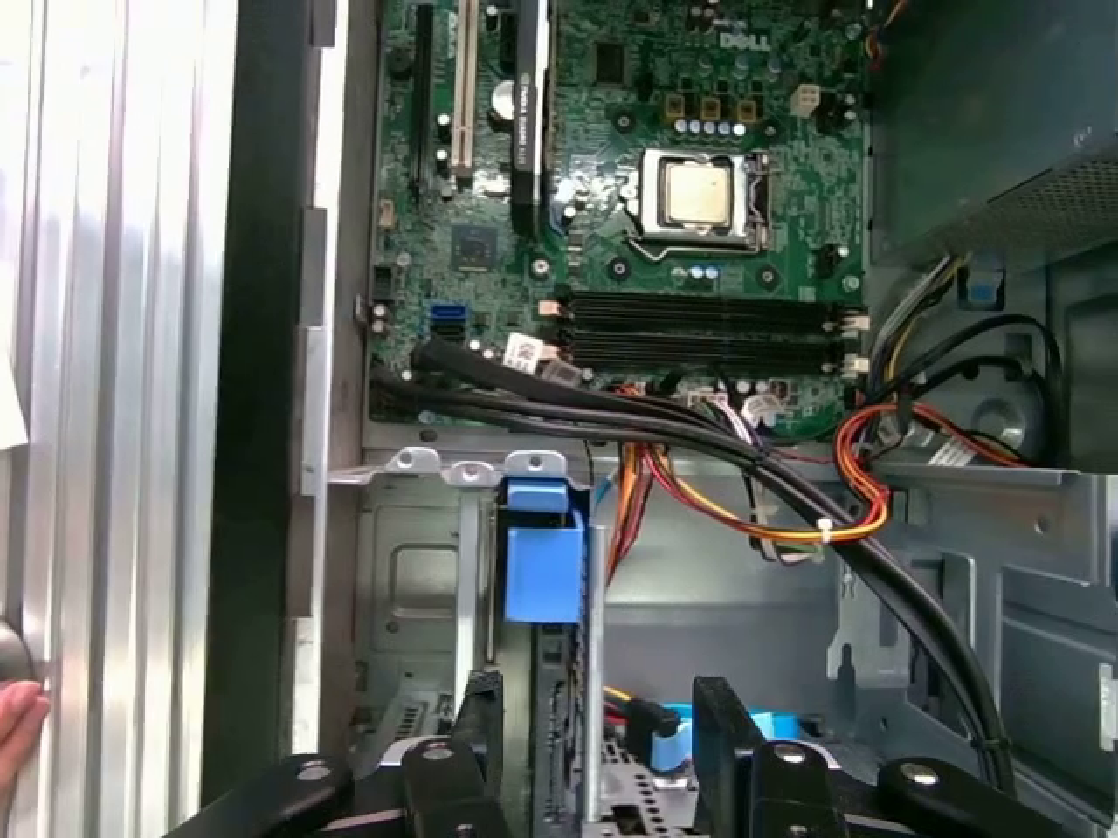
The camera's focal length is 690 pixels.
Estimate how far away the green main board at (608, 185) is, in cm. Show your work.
Actual size ≈ 24.4 cm
Endpoints: (378, 185), (862, 185)
Size in pixels = 862 − 378 = 484 px
Distance = focal length × actual size / size in pixels = 690 × 24.4 / 484 = 34.8 cm
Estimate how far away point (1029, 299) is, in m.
0.367
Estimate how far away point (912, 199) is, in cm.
32.4
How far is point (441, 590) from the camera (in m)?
0.342
